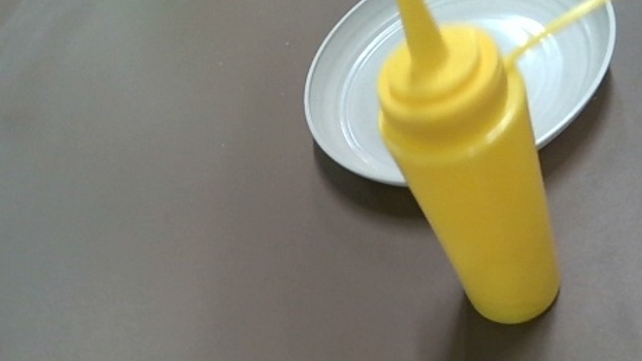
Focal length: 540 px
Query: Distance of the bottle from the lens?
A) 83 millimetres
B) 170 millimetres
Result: B
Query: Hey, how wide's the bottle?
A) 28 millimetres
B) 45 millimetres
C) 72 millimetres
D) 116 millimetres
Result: B
